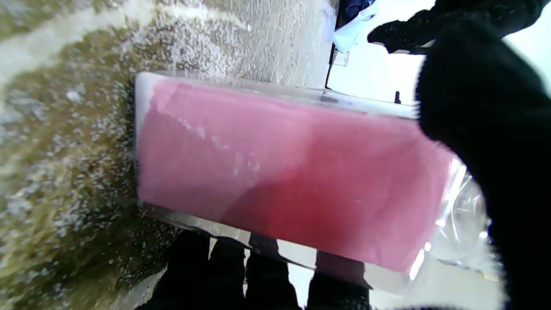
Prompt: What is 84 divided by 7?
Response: 12

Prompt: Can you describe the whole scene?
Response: A clear, shiny container with a pink rectangular panel fills the middle of the view, with dark gripper parts at the right and along the bottom. On the left is a brown and grey speckled surface that looks like stone. The background at the upper right is bright white, with something light blue near the top.

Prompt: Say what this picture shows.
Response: A close-up of a clear container with a flat pink rectangle in it, with dark gripper parts around it and a mottled brown surface beside it.

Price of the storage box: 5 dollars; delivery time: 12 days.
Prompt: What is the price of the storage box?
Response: 5 dollars

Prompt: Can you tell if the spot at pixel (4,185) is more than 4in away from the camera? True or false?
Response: false

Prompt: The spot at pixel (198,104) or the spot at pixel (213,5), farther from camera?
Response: The spot at pixel (213,5) is the farther one.

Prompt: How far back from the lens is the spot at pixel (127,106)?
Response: Around 3.7in.

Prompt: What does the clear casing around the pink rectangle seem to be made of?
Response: It seems to be made of clear plastic.

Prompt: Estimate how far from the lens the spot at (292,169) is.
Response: That's 3.4in.

